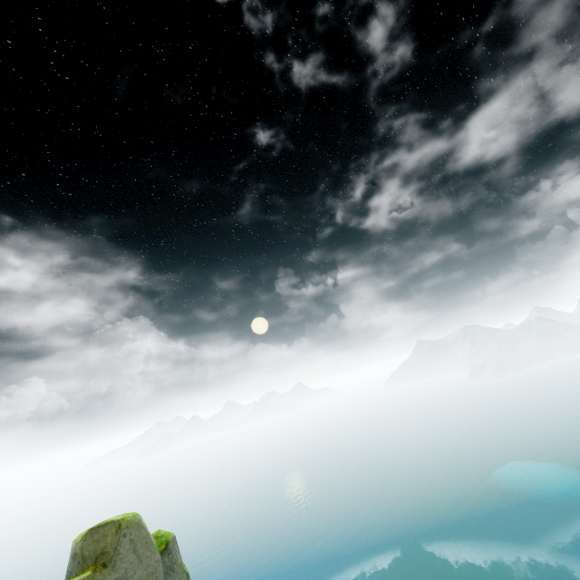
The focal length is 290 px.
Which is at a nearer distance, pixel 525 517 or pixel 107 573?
pixel 107 573

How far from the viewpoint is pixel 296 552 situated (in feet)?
257

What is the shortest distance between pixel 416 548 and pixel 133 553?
94626mm

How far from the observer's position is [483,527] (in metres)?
71.2

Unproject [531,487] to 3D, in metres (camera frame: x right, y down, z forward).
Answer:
(59.34, 48.43, 71.25)

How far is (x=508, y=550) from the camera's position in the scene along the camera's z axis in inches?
2389

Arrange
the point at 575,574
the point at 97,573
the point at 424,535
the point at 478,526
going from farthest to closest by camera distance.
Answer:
1. the point at 424,535
2. the point at 478,526
3. the point at 575,574
4. the point at 97,573

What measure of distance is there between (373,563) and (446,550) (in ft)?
58.5

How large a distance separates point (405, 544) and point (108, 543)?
9656 centimetres

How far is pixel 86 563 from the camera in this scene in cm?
941

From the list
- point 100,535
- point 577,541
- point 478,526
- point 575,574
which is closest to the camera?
point 100,535

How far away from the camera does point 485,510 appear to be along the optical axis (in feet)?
255

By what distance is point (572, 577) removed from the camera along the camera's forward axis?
167ft

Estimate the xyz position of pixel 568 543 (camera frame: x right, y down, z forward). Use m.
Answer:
(55.88, 50.80, 58.16)

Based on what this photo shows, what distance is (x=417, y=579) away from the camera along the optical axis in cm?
5925

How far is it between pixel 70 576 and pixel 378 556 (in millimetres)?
82818

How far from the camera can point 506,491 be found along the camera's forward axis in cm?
7556

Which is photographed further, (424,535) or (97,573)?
(424,535)

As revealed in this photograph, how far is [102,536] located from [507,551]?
8595 centimetres

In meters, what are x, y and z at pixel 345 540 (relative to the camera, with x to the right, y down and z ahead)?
(14.80, 66.53, 77.00)

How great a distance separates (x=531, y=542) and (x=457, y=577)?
19.2 meters

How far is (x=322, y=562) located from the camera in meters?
72.5

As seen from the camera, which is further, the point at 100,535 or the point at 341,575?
the point at 341,575
